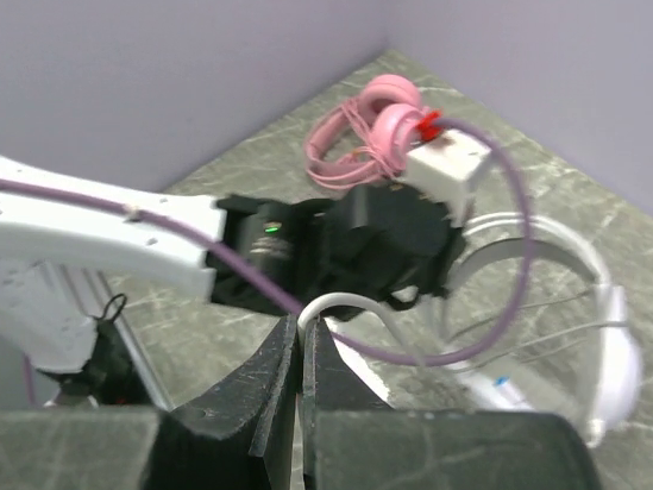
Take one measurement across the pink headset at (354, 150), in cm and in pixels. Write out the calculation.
Physical size ~ 21.5 cm
Edges: (317, 183), (419, 94)
Size in the image = sqrt((419 - 317)**2 + (183 - 94)**2) = 135 px
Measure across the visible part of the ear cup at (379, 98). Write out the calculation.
Physical size ~ 10.0 cm
Edges: (358, 106), (415, 87)
Size in the image = sqrt((415 - 358)**2 + (106 - 87)**2) = 60 px
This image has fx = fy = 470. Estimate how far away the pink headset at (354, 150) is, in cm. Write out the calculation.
Depth = focal length * physical size / size in the image = 470 * 21.5 / 135 = 74.9 cm
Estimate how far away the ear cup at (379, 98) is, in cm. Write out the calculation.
Depth = focal length * physical size / size in the image = 470 * 10.0 / 60 = 78.3 cm
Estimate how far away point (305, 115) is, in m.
0.899
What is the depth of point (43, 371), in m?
0.531
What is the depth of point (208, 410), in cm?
7.5
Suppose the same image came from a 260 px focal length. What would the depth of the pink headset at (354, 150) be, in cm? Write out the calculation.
Depth = focal length * physical size / size in the image = 260 * 21.5 / 135 = 41.4 cm
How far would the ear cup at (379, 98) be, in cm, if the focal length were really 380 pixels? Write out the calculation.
Depth = focal length * physical size / size in the image = 380 * 10.0 / 60 = 63.3 cm
